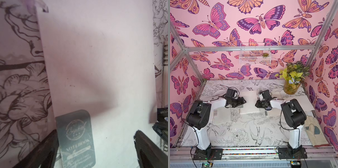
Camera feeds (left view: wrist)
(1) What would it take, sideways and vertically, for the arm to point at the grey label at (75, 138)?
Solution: left: 1.0 inches and down: 0.3 inches
